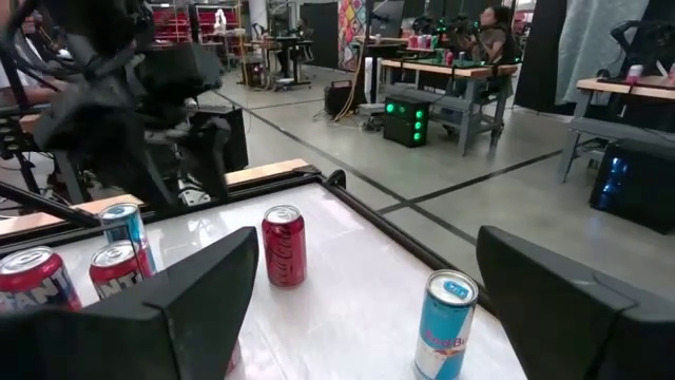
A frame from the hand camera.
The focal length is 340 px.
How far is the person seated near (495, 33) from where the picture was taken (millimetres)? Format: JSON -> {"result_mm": 3502}
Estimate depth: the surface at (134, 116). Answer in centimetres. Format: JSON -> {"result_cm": 25.4}
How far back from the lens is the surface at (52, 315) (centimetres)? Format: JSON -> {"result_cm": 3.7}
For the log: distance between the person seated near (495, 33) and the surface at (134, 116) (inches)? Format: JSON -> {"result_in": 158.2}
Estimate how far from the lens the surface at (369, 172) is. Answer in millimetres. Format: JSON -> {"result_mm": 3361}
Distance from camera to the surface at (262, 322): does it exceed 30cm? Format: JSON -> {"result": true}
